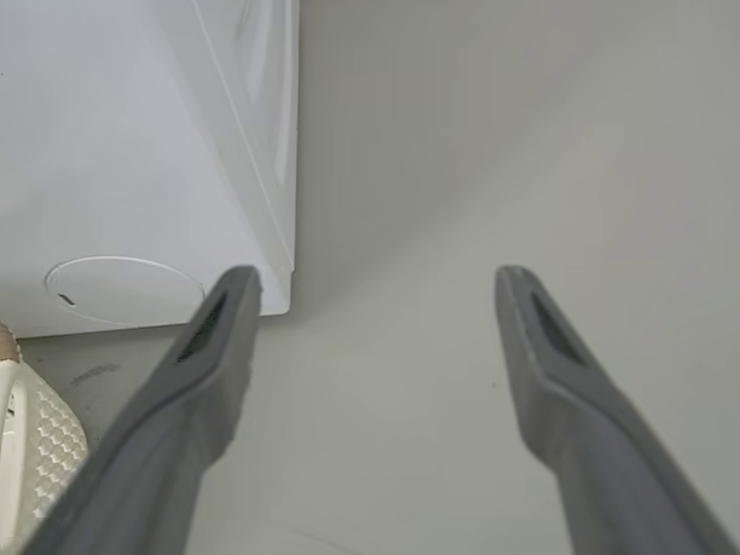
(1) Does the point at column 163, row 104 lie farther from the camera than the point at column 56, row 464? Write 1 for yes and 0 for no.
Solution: 0
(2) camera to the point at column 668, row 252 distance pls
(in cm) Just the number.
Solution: 53.2
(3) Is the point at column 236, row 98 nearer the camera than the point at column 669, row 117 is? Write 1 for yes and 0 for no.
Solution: 1
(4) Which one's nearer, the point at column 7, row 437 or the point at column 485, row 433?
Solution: point at column 7, row 437
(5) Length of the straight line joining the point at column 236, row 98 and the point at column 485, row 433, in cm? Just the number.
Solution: 30.7
